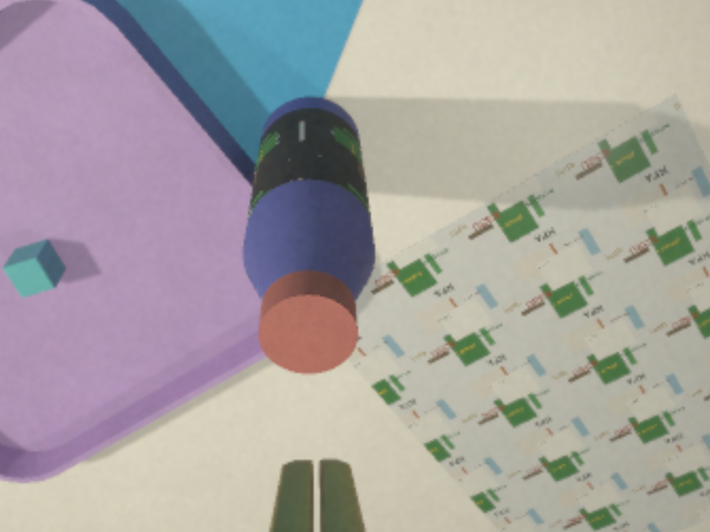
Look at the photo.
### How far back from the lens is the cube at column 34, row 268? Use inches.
approx. 13.4 in

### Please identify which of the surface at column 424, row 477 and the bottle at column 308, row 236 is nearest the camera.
the bottle at column 308, row 236

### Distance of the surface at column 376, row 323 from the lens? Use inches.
approx. 15.6 in

